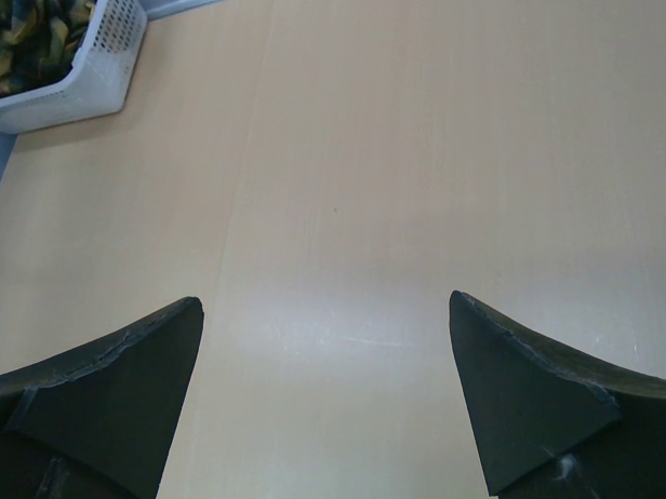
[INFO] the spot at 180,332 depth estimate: 12.9 centimetres
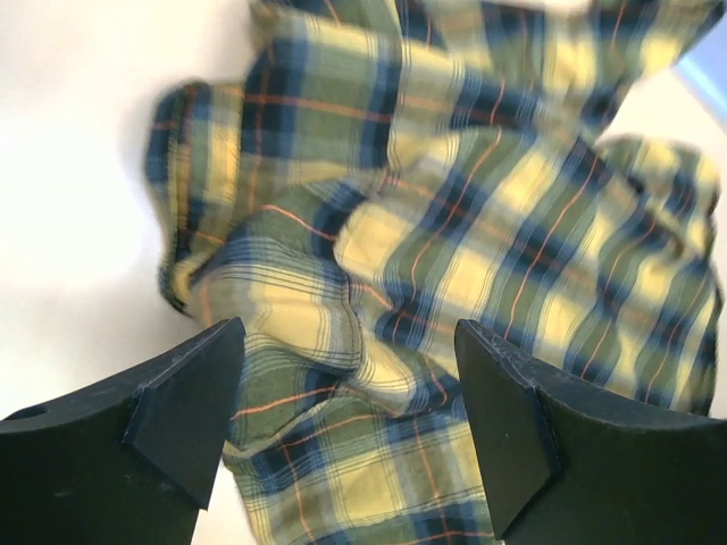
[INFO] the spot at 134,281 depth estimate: 28.5 centimetres
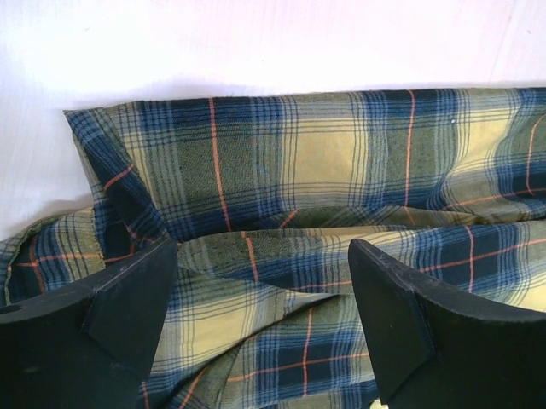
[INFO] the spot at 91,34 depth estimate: 17.0 centimetres
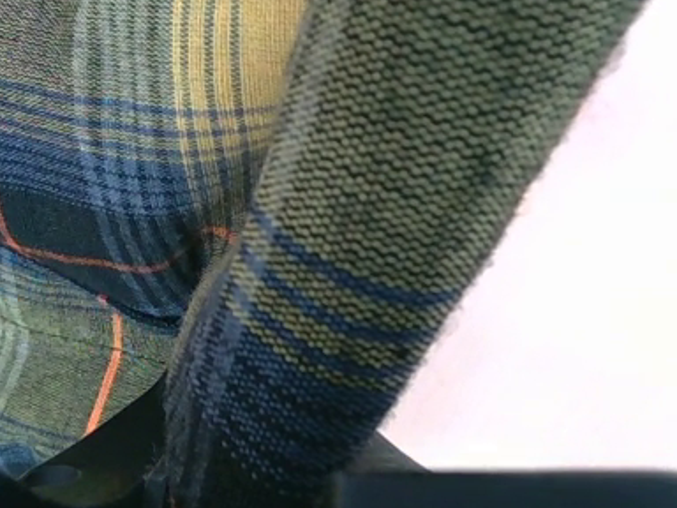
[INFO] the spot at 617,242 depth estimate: 27.5 centimetres
